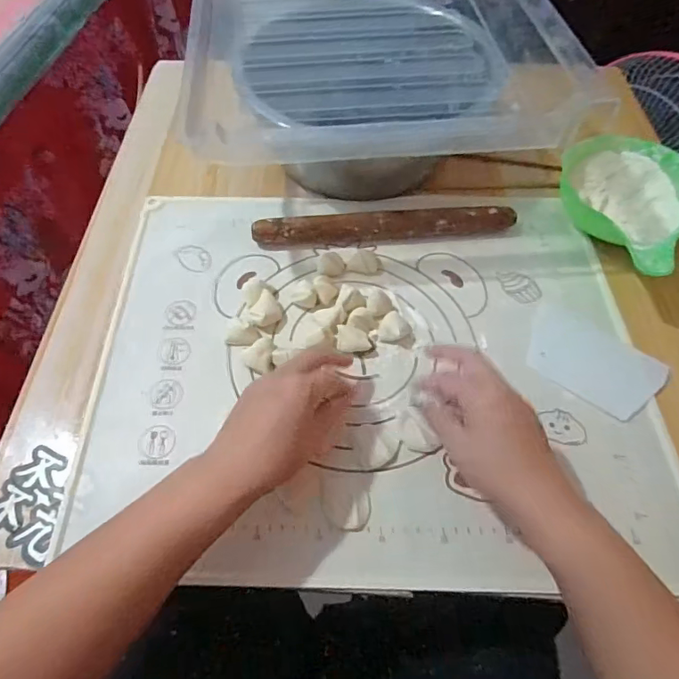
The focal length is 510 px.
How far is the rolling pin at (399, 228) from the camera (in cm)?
54.8
